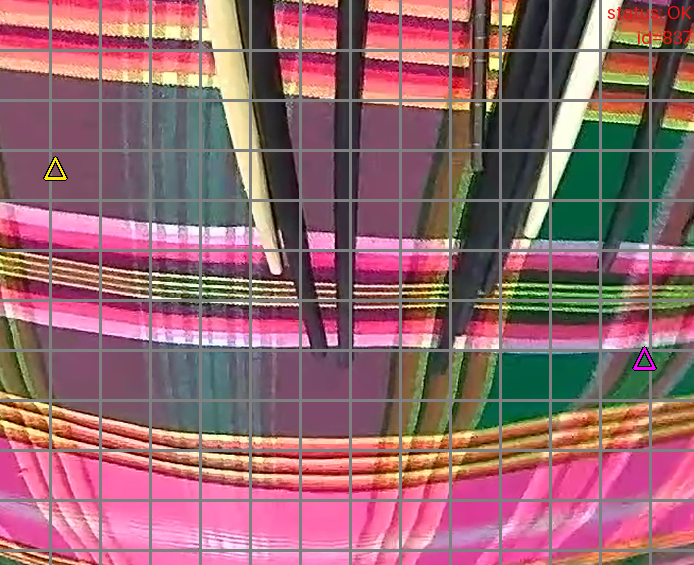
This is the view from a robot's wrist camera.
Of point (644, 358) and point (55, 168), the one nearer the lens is point (55, 168).
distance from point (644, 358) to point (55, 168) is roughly 18 centimetres
